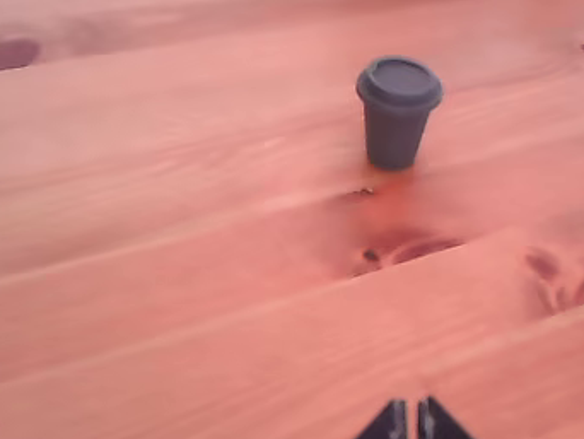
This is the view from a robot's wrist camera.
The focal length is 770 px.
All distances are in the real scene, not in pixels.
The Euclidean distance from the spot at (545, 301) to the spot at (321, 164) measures 5 in.
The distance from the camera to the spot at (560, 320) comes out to 11 in.
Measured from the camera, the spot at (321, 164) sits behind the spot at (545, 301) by 2 in.
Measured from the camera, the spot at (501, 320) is 11 in away.
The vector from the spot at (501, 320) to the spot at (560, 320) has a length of 1 in.
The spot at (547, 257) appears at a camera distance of 12 in.
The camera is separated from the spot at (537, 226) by 12 in.
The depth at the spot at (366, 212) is 13 in.
